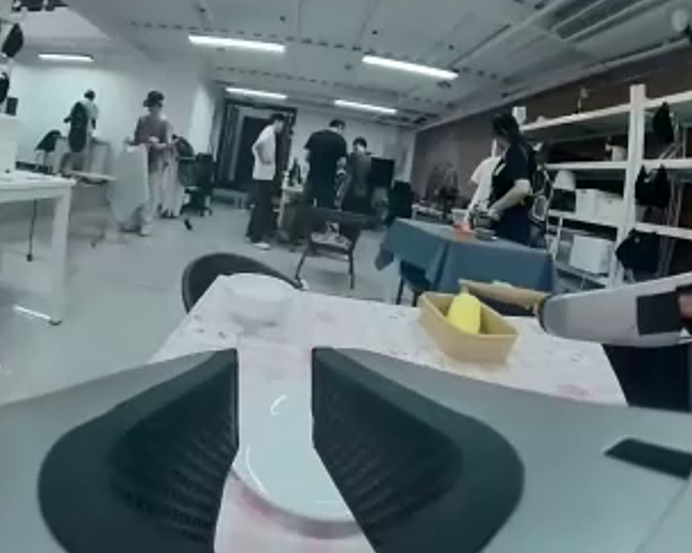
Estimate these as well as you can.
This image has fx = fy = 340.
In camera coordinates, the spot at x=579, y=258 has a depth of 2.9m.
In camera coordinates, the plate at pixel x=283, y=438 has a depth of 0.3m.
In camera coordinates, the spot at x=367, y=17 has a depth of 3.6m.
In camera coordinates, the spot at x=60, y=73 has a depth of 3.5m.
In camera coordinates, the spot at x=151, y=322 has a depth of 2.0m.
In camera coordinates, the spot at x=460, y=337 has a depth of 0.5m.
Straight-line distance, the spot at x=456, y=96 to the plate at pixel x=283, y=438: 6.2m.
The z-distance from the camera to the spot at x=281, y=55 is 4.6m.
